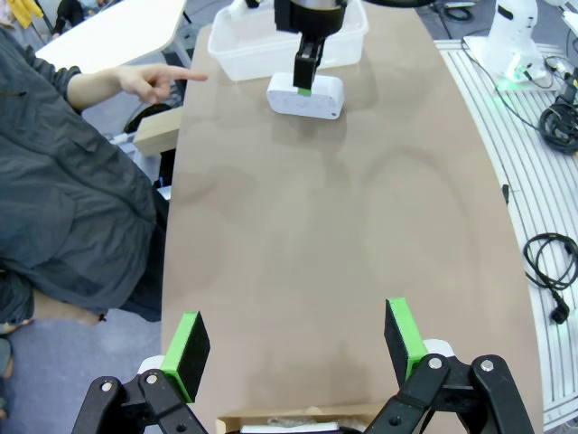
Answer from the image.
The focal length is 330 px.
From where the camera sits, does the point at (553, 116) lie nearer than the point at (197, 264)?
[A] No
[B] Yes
[A] No
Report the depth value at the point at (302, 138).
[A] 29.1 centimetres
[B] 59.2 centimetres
[B] 59.2 centimetres
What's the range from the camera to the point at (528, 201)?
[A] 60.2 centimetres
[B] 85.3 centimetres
[A] 60.2 centimetres
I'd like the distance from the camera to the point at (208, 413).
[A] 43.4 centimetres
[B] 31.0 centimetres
[A] 43.4 centimetres
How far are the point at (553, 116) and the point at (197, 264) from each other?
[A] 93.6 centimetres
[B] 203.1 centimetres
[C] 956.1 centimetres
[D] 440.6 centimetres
[A] 93.6 centimetres
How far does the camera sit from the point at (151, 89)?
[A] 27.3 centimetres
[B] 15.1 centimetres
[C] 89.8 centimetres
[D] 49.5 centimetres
[D] 49.5 centimetres
